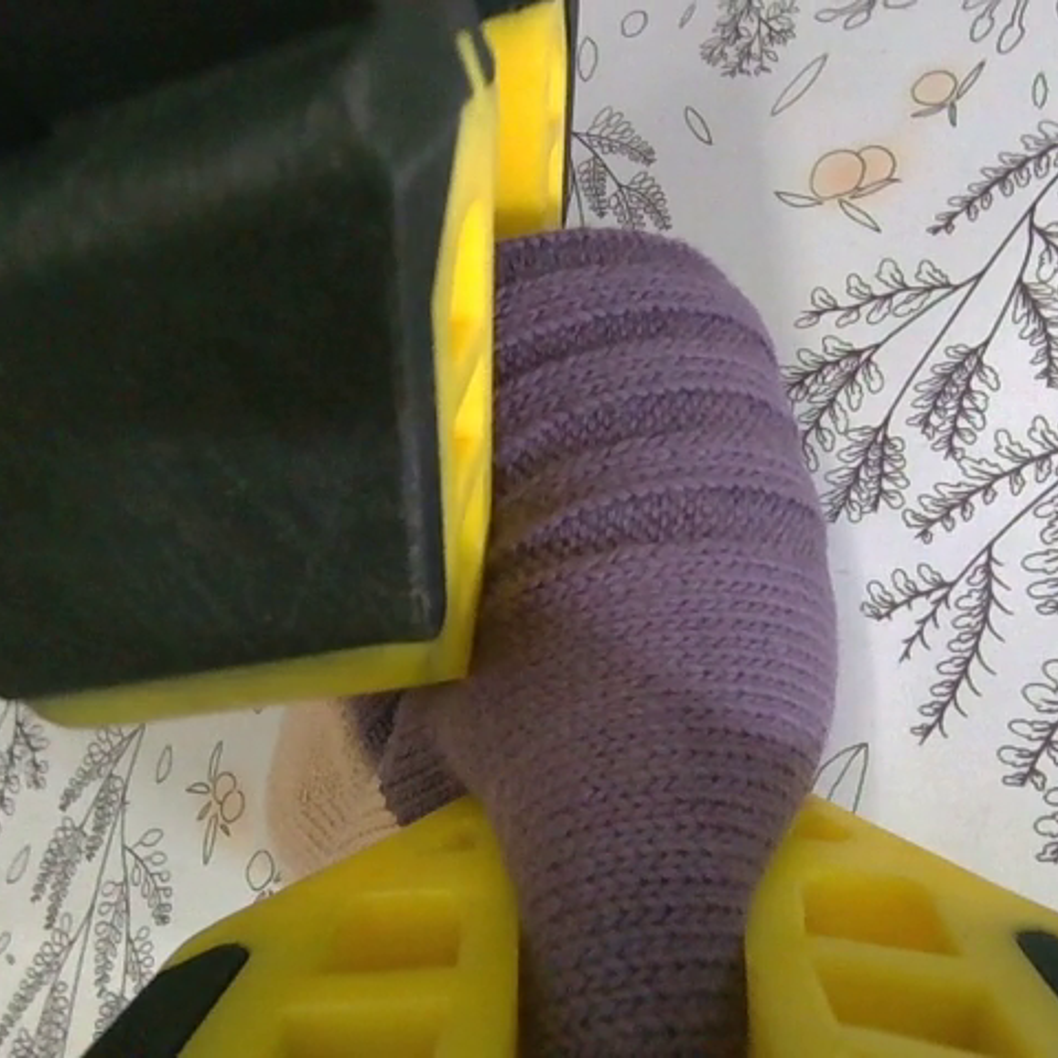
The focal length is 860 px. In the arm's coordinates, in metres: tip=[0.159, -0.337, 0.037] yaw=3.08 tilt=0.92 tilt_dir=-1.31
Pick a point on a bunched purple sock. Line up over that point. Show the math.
Bunched purple sock: at (653, 549)
Where the gripper would land: (630, 844)
Gap right in the picture ≈ 0.014 m
Gap up in the picture ≈ 0.023 m
Picture right, in the arm's axes = (cos(yaw), sin(yaw)) = (cos(3.08), sin(3.08)) = (-0.998, 0.062)
Picture up, in the arm's axes = (-sin(yaw), cos(yaw)) = (-0.062, -0.998)
Move = gap right × picture right + gap up × picture up = 0.014 × (-0.998, 0.062) + 0.023 × (-0.062, -0.998) = (-0.015, -0.022) m
Target = tip + move = (0.159, -0.337) + (-0.015, -0.022) = (0.144, -0.359) m
Distance to move = √((-0.015)² + (-0.022)²) = 0.027 m
Already lined up (within 0.02 m)? 0.027 ≥ 0.02, so no
